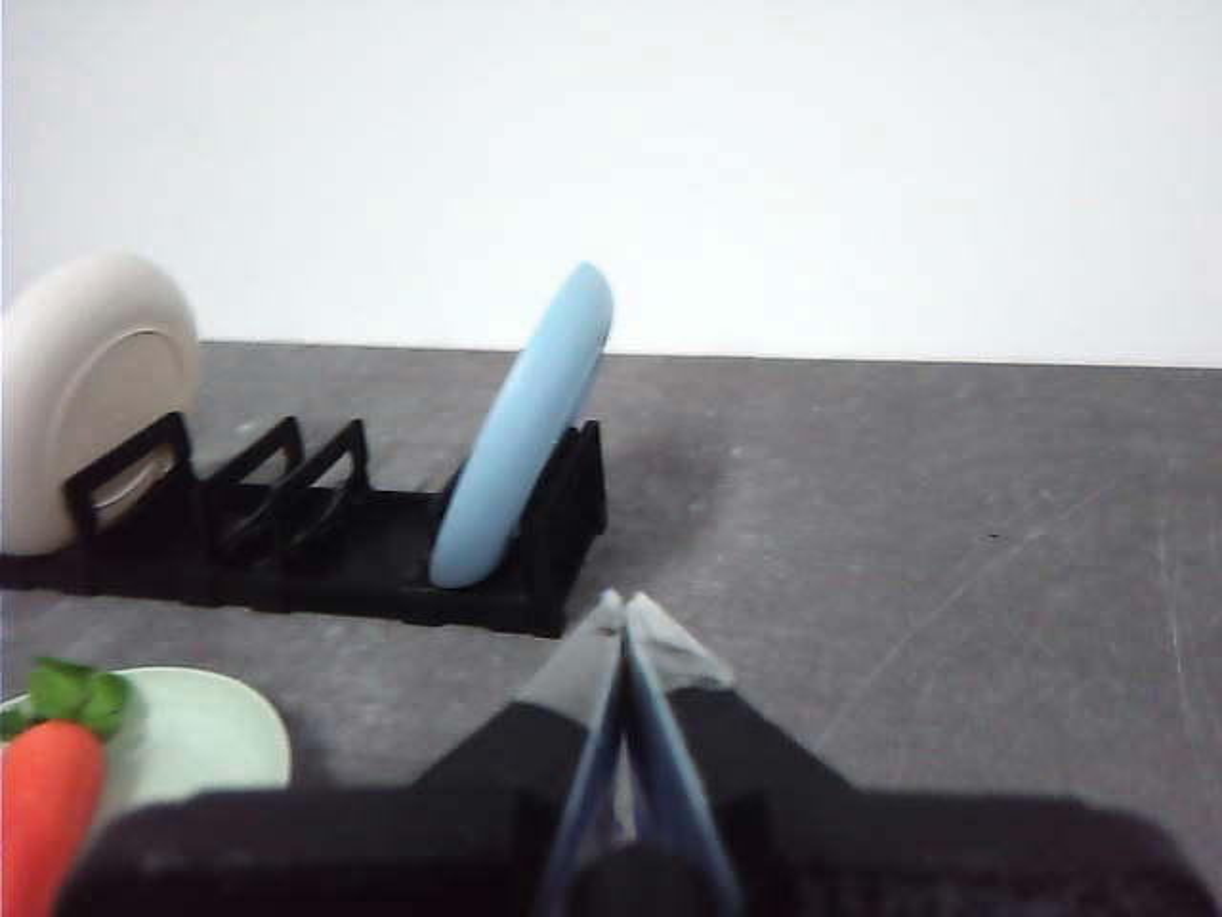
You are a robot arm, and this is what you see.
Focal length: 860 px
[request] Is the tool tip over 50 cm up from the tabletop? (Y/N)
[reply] N.
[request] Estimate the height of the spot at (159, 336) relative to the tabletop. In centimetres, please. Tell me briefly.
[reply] The spot at (159, 336) is 13.7 cm above the tabletop.
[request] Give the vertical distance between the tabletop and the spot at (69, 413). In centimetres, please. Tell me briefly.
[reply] The spot at (69, 413) is 12.1 cm above the tabletop.
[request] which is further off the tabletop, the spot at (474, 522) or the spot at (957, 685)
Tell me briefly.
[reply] The one that's higher is the spot at (474, 522).
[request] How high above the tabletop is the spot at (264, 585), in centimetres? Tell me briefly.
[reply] Measured up from the tabletop, the spot at (264, 585) is at 1.9 cm.
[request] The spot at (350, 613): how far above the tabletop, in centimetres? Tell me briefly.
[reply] The spot at (350, 613) is 0.0 cm above the tabletop.
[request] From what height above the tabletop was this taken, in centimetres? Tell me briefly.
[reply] The lens's height over the tabletop is 30.9 cm.
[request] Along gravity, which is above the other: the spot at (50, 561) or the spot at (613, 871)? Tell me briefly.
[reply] Of the spot at (50, 561) and the spot at (613, 871), the spot at (613, 871) is higher.
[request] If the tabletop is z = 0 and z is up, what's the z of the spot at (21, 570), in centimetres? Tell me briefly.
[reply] The spot at (21, 570) is 1.6 cm above the tabletop.
